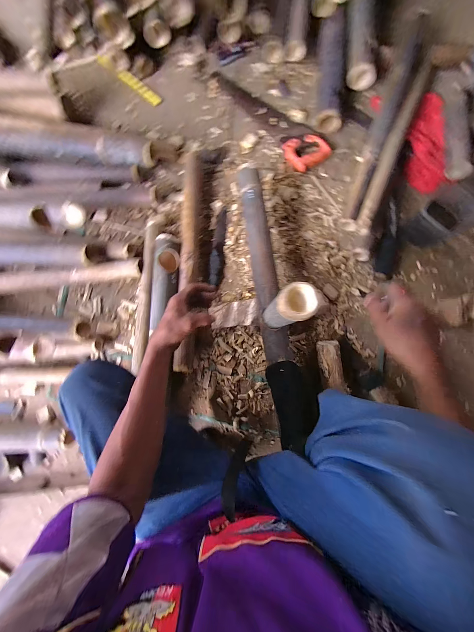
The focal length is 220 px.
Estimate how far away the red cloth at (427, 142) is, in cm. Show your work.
Endpoints: (424, 95), (430, 193)
Physical size ≈ 31.1 cm
Apparent size = √((430 - 424)² + (193 - 95)²) = 98 px
Depth = focal length × physical size / apparent size = 220 × 31.1 / 98 = 69.8 cm
